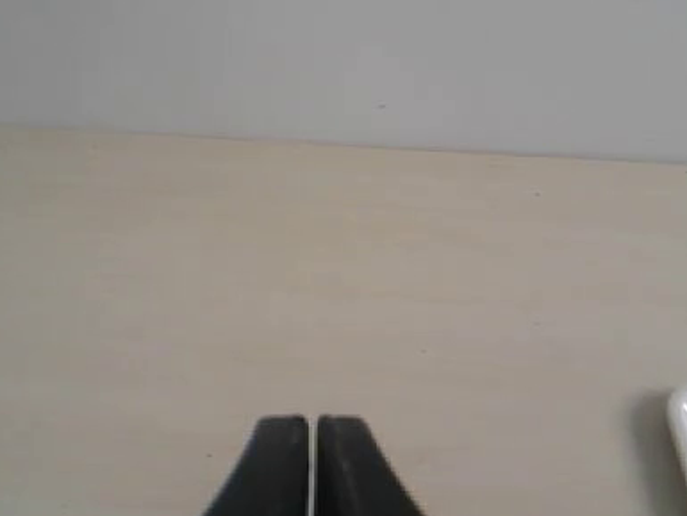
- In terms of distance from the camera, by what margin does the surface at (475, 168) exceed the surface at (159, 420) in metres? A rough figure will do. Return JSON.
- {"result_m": 0.25}
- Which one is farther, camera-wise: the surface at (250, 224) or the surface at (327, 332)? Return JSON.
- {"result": "surface at (250, 224)"}
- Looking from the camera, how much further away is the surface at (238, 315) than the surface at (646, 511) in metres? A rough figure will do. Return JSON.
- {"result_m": 0.11}
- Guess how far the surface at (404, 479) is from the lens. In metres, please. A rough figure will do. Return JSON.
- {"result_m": 0.38}
